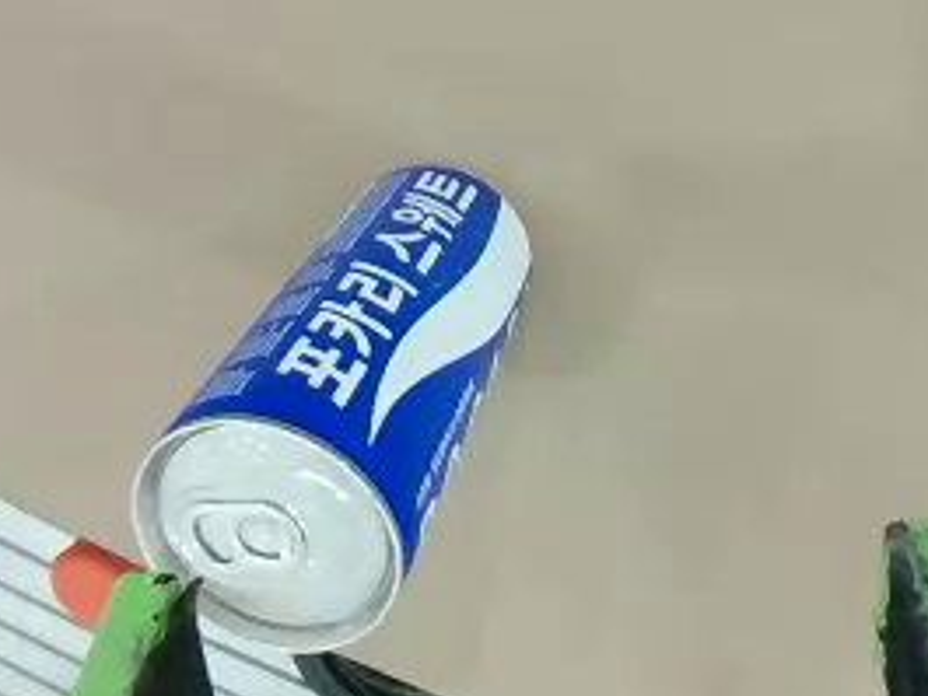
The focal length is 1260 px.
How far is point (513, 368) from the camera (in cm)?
34.8
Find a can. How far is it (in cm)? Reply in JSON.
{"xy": [344, 393], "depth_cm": 22.4}
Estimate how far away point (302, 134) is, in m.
0.331
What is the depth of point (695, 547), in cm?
36.1
